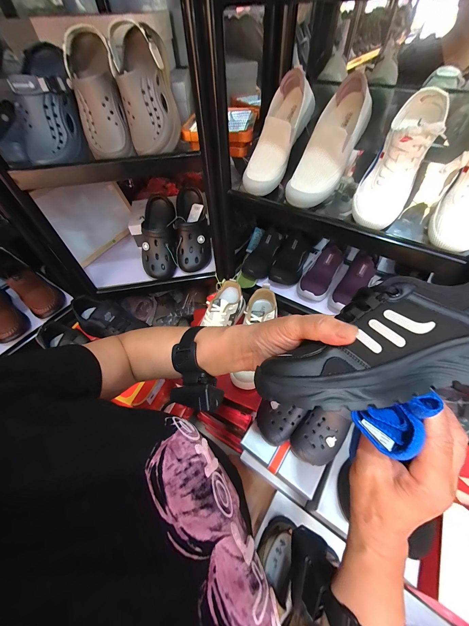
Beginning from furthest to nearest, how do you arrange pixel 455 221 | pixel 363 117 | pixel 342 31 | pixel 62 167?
pixel 342 31
pixel 62 167
pixel 363 117
pixel 455 221

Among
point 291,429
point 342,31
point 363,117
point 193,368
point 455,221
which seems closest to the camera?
point 193,368

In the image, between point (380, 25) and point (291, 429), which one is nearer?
point (291, 429)

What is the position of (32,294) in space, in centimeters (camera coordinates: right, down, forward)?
(-57.7, -5.2, 67.5)

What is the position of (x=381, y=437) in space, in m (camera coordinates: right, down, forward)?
(0.121, 0.102, 0.194)

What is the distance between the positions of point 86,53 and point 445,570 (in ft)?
4.238

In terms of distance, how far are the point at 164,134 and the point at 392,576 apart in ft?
2.426

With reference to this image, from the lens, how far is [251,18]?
63.2 cm

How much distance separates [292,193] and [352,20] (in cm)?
178.4

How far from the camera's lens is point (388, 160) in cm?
41.3

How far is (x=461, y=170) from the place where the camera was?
382 millimetres

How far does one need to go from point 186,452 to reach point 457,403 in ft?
2.920

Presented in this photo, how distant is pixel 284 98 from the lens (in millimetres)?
507

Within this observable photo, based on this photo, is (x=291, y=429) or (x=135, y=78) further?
(x=291, y=429)

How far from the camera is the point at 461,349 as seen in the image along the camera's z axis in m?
0.186

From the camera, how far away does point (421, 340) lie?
189 mm

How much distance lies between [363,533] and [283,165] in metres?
0.604

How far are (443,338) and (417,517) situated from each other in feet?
0.469

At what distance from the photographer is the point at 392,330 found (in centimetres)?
19.2

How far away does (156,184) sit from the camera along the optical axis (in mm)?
970

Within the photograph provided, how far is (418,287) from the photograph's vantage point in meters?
0.194

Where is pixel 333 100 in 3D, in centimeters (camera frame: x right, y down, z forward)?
(18.9, -40.5, 45.2)

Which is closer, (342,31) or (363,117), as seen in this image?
(363,117)
